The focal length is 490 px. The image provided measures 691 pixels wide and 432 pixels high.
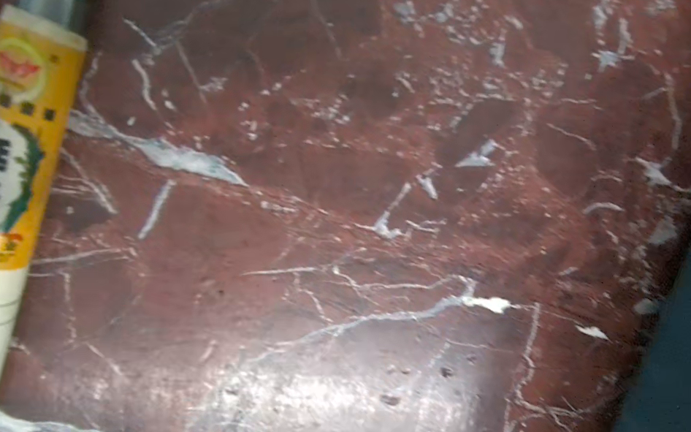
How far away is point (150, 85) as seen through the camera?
16.0 cm

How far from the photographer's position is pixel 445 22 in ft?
0.568

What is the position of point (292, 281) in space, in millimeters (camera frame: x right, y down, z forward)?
(-19, 23, 181)

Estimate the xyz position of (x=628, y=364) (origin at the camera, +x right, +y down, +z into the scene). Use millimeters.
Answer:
(129, 64, 218)

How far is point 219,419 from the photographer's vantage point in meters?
0.186

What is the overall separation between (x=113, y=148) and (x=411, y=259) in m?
0.110

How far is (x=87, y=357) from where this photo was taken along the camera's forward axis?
173mm

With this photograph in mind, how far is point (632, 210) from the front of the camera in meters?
0.202

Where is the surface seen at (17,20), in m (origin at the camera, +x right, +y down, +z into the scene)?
(-0.087, -0.048, 0.134)

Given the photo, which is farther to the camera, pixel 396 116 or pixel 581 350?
pixel 581 350

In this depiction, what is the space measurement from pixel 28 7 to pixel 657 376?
0.245 meters

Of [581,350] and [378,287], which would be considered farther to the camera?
[581,350]

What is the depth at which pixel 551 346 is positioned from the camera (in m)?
0.208

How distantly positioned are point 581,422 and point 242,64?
8.03 inches

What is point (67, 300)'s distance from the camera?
16.8cm

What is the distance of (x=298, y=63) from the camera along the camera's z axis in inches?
6.56

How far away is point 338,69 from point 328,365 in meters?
0.103

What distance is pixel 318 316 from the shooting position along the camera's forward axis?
0.609ft

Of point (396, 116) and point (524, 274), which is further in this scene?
point (524, 274)

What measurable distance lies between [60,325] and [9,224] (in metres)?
0.043

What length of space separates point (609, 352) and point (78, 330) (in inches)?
8.49
